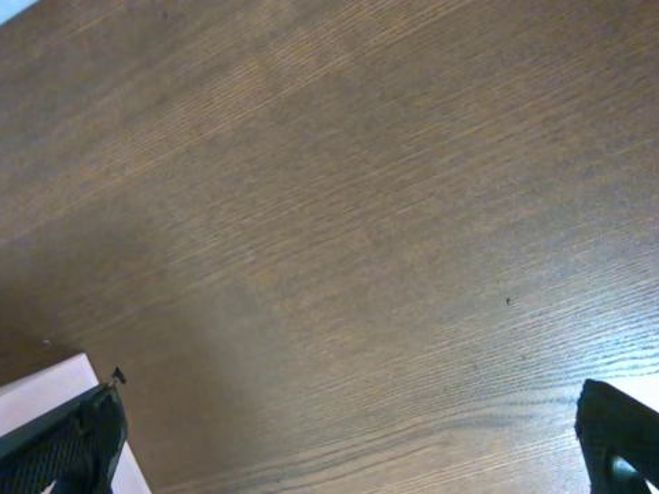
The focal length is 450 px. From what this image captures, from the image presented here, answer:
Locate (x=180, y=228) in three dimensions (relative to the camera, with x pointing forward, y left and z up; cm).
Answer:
(34.4, 11.4, 1.4)

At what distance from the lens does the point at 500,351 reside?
1.013ft

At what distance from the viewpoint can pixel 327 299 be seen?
32.8cm

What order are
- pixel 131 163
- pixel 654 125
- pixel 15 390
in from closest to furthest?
pixel 654 125 < pixel 15 390 < pixel 131 163

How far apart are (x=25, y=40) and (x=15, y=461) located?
39.4cm

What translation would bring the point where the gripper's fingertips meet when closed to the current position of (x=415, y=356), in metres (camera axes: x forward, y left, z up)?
(0.225, -0.060, -0.044)

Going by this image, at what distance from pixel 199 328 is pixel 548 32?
0.323 metres

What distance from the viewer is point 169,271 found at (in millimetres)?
349

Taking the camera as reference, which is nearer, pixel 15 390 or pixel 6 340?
pixel 15 390

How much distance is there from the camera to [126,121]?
0.342 metres

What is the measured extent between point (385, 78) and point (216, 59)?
12.4 cm

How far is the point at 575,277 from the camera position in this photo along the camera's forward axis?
0.965 feet

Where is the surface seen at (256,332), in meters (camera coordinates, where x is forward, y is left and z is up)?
(0.341, 0.056, -0.065)

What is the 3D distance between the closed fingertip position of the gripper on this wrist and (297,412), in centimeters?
26.6

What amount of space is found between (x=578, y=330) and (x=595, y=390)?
0.791 ft

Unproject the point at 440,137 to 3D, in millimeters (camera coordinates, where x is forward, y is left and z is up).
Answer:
(301, -75, 74)

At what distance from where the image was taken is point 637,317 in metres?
0.290

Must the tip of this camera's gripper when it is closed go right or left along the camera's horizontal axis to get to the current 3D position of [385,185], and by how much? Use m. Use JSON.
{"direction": "right", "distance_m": 0.037}

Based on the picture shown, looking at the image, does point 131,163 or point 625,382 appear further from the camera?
point 131,163

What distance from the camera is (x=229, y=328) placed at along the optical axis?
345 mm

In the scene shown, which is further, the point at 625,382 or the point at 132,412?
the point at 132,412

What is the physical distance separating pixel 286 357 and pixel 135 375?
0.427 feet

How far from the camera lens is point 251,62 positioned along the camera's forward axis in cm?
31.9

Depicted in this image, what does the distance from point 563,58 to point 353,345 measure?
0.787 ft

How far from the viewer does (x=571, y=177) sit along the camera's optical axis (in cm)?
28.8

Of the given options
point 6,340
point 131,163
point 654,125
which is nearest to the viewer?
point 654,125

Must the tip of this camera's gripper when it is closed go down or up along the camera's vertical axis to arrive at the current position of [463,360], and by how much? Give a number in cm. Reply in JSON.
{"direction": "down", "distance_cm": 4.6}
